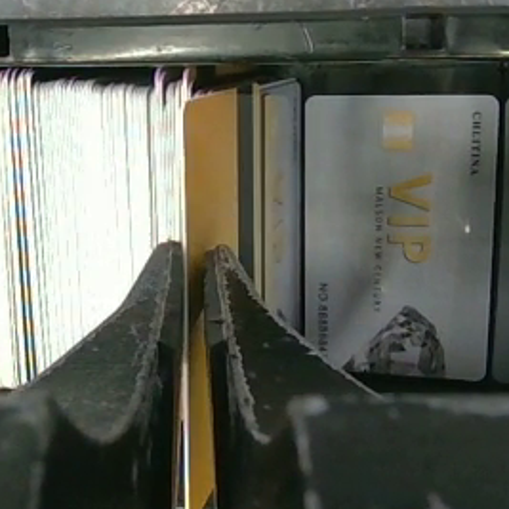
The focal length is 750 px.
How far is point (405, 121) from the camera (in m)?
0.203
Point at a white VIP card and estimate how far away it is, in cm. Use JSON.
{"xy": [399, 166], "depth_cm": 20.6}
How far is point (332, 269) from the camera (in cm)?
21.8
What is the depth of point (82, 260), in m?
0.178
